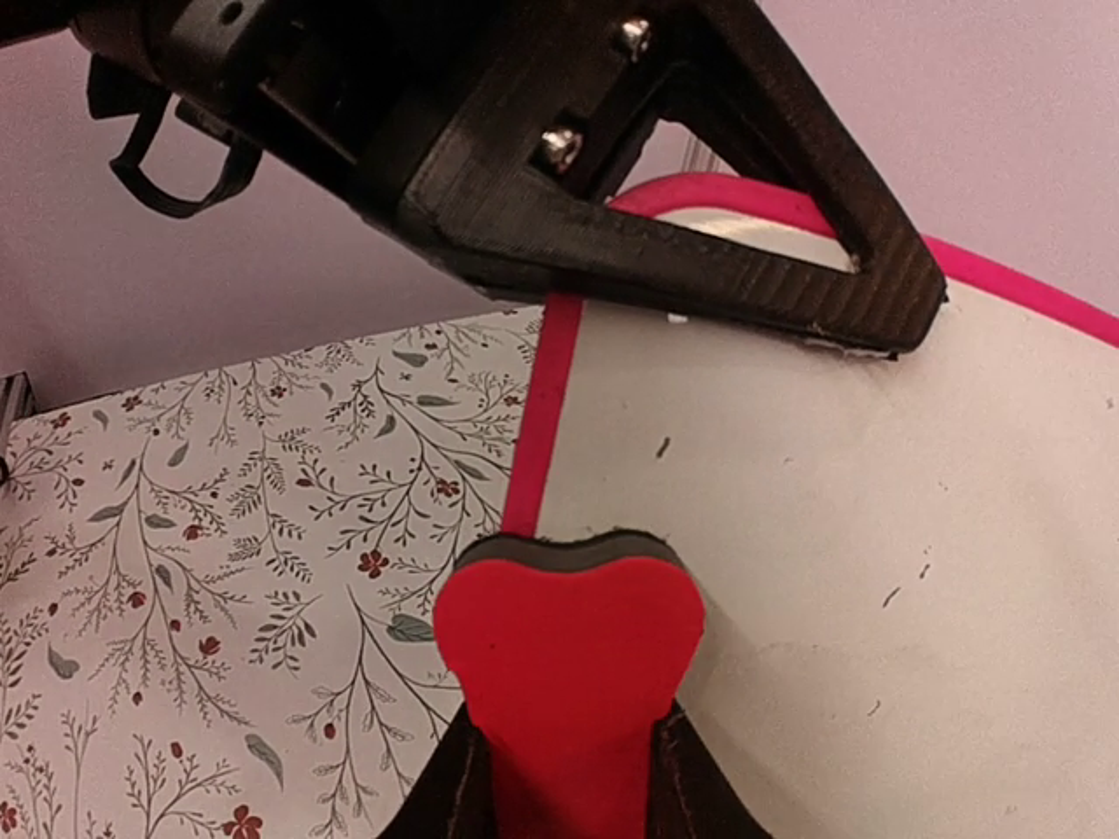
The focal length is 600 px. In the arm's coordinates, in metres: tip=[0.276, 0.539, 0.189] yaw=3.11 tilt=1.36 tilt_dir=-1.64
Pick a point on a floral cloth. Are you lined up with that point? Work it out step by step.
Floral cloth: at (231, 540)
Spot straight below the gripper: (570, 721)
Offset right in the picture: about -0.171 m
Offset up in the picture: about 0.162 m
Picture right, in the arm's axes = (cos(yaw), sin(yaw)) = (cos(3.11), sin(3.11)) = (-1.000, 0.032)
Picture up, in the arm's axes = (-sin(yaw), cos(yaw)) = (-0.032, -1.000)
Move = offset right * picture right + offset up * picture up = -0.171 * (-1.000, 0.032) + 0.162 * (-0.032, -1.000) = (0.166, -0.167) m
Target = tip + move = (0.276, 0.539) + (0.166, -0.167) = (0.442, 0.372) m
Length of the move = sqrt(0.166^2 + (-0.167)^2) = 0.235 m
Lined up (within 0.02 m)? 0.235 >= 0.02, so no
